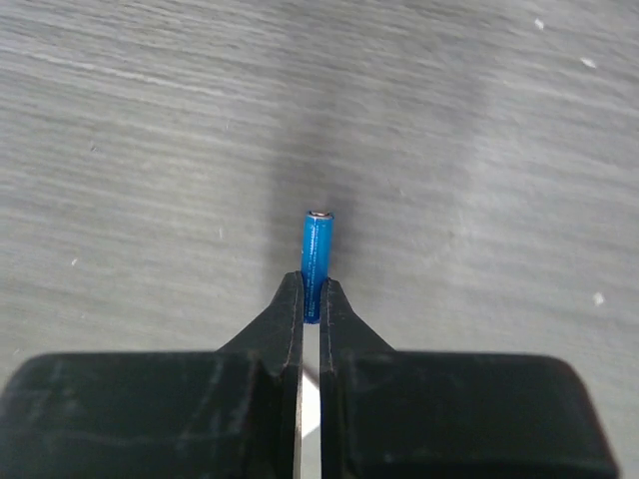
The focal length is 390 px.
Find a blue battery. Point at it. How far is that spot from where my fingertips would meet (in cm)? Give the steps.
Where the fingertips would meet: pixel (313, 286), depth: about 14.9 cm
Blue battery: pixel (317, 249), depth: about 13.8 cm
Ahead = object depth - fingertip depth = 13.8 - 14.9 = -1.1 cm
Right of the fingertips: about 0.1 cm
Down from the fingertips: about -1.4 cm
Straight-line distance = sqrt(ahead^2 + right^2 + down^2) = sqrt((-1.1)^2 + 0.1^2 + (-1.4)^2) = 1.8 cm
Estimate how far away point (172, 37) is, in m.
0.136
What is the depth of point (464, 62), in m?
0.133
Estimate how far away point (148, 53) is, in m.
0.138
